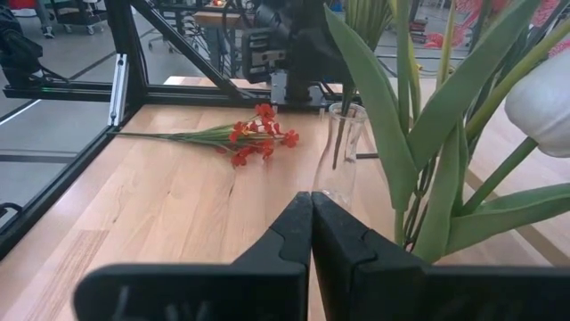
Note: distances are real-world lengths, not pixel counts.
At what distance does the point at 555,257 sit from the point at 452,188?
4.56 inches

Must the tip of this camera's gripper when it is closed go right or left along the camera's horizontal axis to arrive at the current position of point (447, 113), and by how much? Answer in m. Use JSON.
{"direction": "right", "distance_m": 0.056}

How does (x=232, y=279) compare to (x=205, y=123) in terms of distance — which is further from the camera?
(x=205, y=123)

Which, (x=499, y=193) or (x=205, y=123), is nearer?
(x=499, y=193)

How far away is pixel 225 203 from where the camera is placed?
400 millimetres

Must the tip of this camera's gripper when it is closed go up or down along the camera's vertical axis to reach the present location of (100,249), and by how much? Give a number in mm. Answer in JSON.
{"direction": "down", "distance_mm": 84}

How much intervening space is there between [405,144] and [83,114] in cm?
274.9

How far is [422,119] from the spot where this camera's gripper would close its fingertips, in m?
0.060

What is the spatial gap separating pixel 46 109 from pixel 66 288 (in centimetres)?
271.7

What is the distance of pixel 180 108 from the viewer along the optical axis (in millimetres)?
640

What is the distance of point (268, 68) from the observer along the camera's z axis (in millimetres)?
327

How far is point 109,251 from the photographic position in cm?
32.3

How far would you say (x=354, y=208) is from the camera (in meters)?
0.409

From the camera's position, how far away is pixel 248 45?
0.300m

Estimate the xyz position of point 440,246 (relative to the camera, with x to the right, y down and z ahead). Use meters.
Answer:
(0.080, 0.045, 0.146)

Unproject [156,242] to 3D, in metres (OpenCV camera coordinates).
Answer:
(-0.149, 0.099, 0.337)

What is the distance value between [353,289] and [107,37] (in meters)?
4.901

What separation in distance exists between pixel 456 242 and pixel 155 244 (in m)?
0.309

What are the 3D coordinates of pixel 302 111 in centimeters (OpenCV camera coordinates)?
(4.4, -10.7, 66.1)

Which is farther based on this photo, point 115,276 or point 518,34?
point 518,34

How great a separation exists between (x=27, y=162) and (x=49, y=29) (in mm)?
2897

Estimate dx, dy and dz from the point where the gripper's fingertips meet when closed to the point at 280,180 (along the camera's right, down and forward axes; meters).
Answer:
(-0.016, 0.015, 0.341)

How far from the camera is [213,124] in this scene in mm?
587

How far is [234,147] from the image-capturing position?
50.1cm

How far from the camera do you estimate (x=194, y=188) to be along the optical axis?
0.421 metres

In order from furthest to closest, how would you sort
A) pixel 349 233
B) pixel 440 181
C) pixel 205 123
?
pixel 205 123 → pixel 440 181 → pixel 349 233

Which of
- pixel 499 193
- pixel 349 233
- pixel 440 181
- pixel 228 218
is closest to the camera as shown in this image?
pixel 349 233
